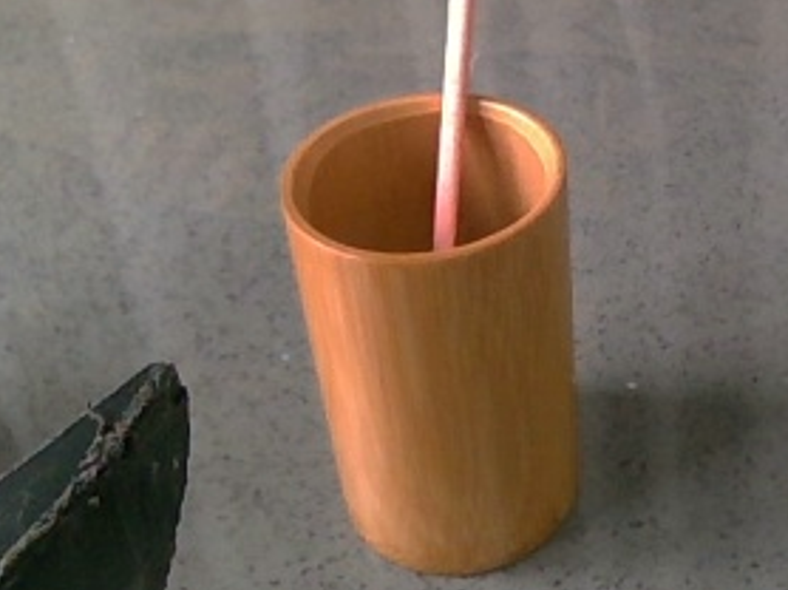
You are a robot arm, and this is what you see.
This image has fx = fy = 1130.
Question: How wide does the hand have to open to take the holder?
Answer: 7.4 cm

Question: What length does the holder have?
Answer: 14.9 cm

Question: I want to know how far the holder at column 435, row 361 is from the chopstick at column 463, row 21.
Answer: 10.2 cm

Question: Compute the depth of the chopstick in camera coordinates.
Answer: 34.0 cm

